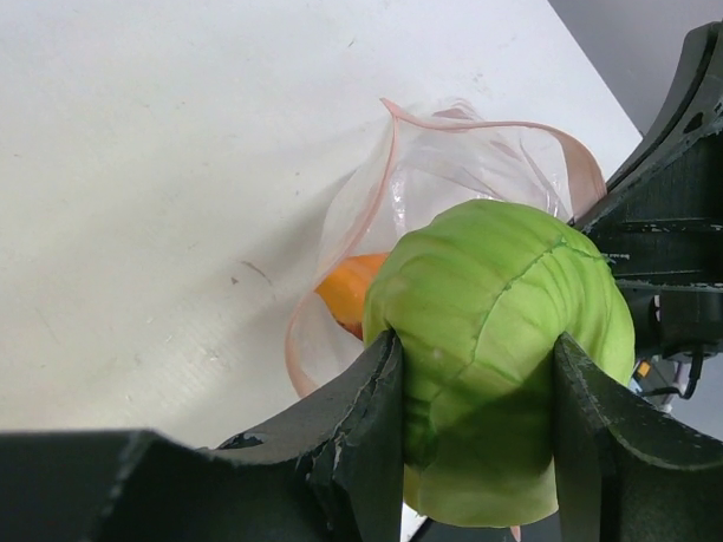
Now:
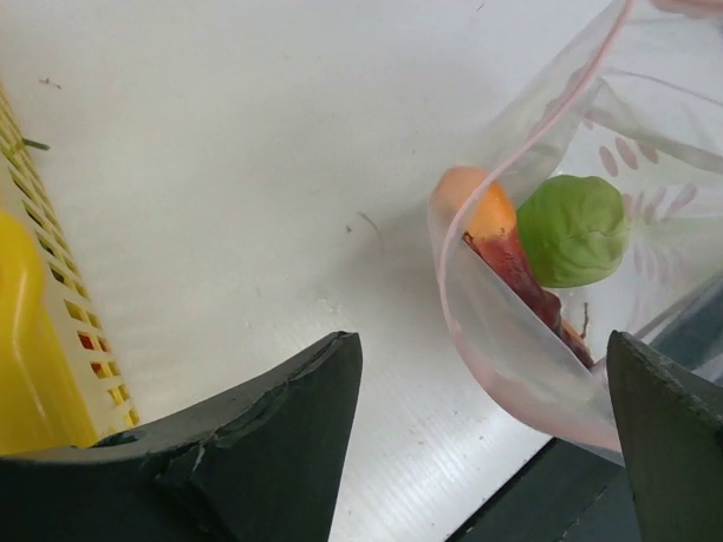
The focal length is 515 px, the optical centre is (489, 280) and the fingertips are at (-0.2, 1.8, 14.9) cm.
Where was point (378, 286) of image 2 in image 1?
[275, 337]
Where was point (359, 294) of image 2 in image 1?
[255, 348]
